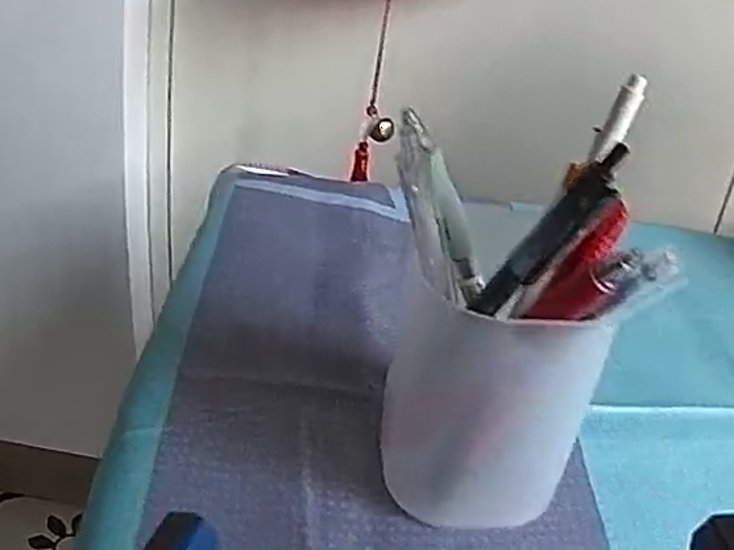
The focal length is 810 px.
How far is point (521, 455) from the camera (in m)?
0.266
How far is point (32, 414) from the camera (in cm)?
79.2
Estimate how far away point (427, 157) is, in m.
0.242
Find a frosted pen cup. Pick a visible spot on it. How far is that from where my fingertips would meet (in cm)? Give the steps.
Where the fingertips would meet: at (464, 529), depth ≈ 13.1 cm
Frosted pen cup: at (486, 405), depth ≈ 24.9 cm
Ahead = object depth - fingertip depth = 24.9 - 13.1 = 11.8 cm
Right of the fingertips ≈ 0.7 cm
Down from the fingertips ≈ -0.8 cm
Total distance = √(ahead² + right² + down²) = √(11.8² + 0.7² + (-0.8)²) = 11.8 cm
